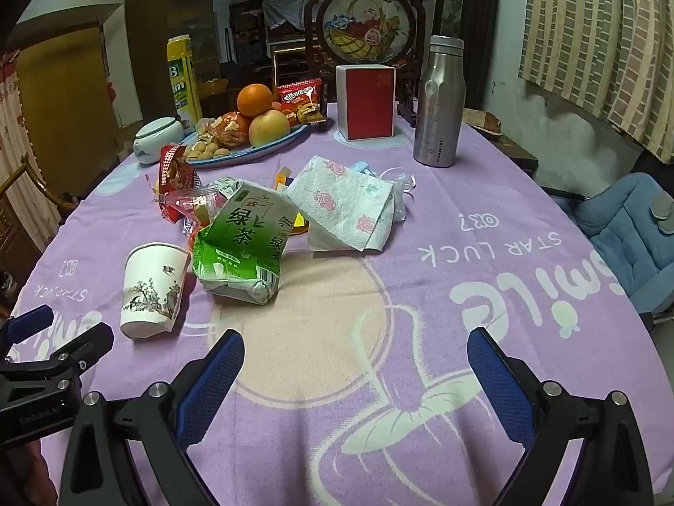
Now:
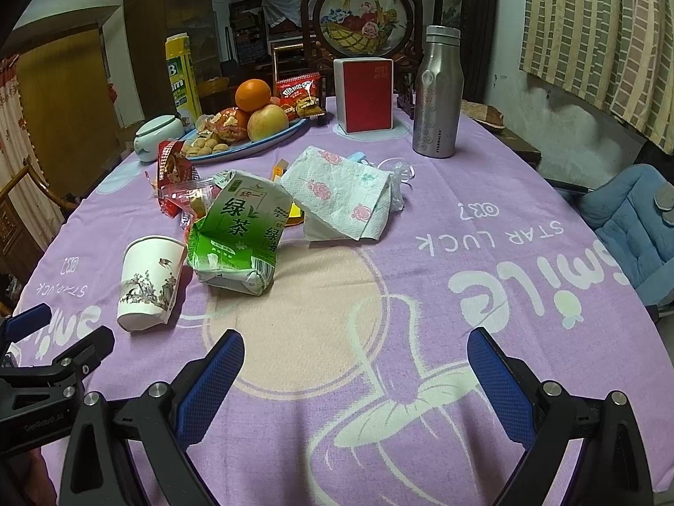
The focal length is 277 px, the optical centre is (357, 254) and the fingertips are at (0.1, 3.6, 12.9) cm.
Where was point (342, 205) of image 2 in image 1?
[347, 216]
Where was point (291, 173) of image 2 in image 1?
[297, 184]
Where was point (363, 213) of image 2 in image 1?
[367, 224]
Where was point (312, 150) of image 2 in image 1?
[317, 160]
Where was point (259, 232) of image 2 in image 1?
[263, 241]
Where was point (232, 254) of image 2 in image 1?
[237, 263]
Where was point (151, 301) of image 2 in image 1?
[155, 309]
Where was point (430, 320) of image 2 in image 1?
[433, 331]
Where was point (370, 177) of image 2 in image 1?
[374, 189]
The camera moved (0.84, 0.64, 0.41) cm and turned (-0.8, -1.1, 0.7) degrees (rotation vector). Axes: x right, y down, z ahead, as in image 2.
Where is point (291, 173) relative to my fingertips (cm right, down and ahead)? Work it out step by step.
Match in image 1: (297, 184)
Lens distortion: too large to triangulate
Depth by eye ≈ 22.5 cm
Right of the camera ≈ -5.7 cm
Down from the camera ≈ -6.9 cm
From the fingertips = (right, down, depth) - fingertips = (-5.7, -6.9, 22.5) - (0.1, 3.6, 12.9) = (-5.8, -10.5, 9.6) cm
If I closed now, would that point be between the fingertips? no
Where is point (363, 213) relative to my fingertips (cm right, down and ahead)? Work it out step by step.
Match in image 1: (367, 224)
Lens distortion: small
Without the rotation = (367, 224) rotated by (0.8, 1.1, -0.7) degrees = (372, 220)
Disparity in x = 372 - 363 = 9 px, too small to triangulate
Depth by eye ≈ 25.4 cm
Right of the camera = (x - centre x) · depth / focal length = (363 - 357) · 25.4 / 277 = 0.6 cm
Down from the camera = (y - centre y) · depth / focal length = (213 - 254) · 25.4 / 277 = -3.8 cm
From the fingertips = (right, down, depth) - fingertips = (0.6, -3.8, 25.4) - (0.1, 3.6, 12.9) = (0.5, -7.4, 12.5) cm
If I closed now, would that point be between the fingertips? no
